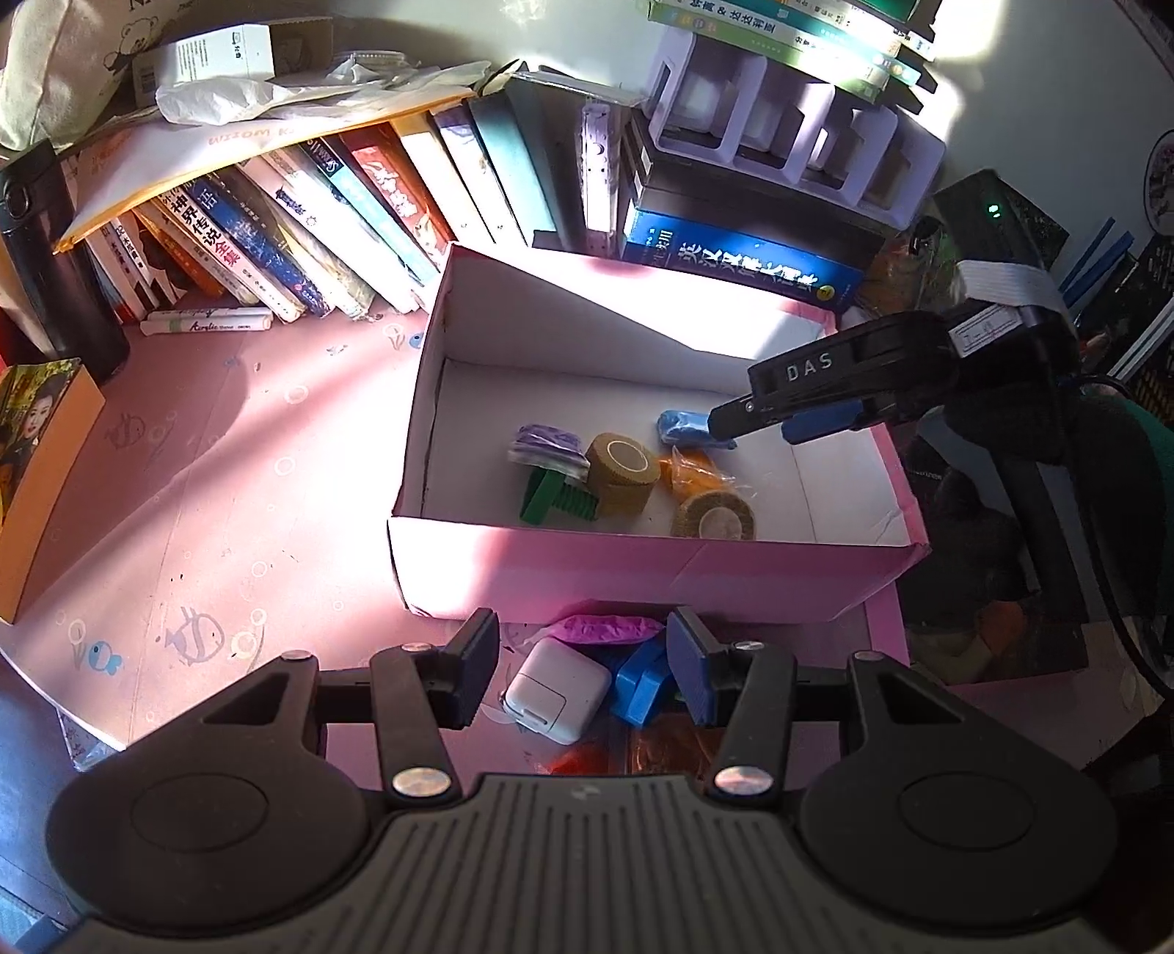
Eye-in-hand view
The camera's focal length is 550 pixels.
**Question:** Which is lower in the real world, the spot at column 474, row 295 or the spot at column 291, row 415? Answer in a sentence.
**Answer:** The spot at column 291, row 415 is lower.

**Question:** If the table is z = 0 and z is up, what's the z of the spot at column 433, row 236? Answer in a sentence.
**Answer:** It's 0.077 metres up.

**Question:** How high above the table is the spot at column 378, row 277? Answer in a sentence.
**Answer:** It's 0.035 metres up.

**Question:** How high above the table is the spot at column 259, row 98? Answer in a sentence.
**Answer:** Its height is 0.200 metres.

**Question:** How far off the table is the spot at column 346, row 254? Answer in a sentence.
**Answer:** It's 0.057 metres up.

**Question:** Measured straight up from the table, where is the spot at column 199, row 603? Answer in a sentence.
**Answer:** It's 0.000 metres up.

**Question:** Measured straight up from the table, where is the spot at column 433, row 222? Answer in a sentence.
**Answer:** It's 0.086 metres up.

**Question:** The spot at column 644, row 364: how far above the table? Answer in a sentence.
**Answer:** It's 0.024 metres up.

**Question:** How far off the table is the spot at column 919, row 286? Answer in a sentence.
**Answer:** It's 0.123 metres up.

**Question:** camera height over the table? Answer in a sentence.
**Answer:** The camera is at 0.300 metres.

